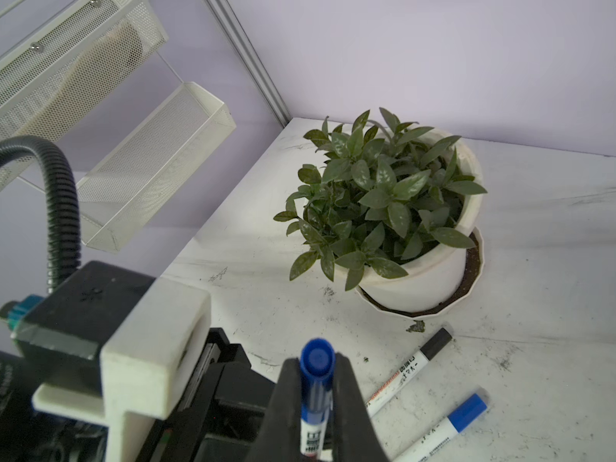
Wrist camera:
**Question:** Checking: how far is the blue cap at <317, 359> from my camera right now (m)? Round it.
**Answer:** 0.09 m

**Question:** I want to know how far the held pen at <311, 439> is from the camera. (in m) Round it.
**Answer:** 0.11 m

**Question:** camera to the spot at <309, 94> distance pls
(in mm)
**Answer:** 600 mm

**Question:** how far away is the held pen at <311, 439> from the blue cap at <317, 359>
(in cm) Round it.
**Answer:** 4 cm

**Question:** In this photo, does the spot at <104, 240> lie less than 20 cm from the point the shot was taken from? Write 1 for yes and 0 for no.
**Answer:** 0

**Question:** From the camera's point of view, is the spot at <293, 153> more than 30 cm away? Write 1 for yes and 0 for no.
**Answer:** 1

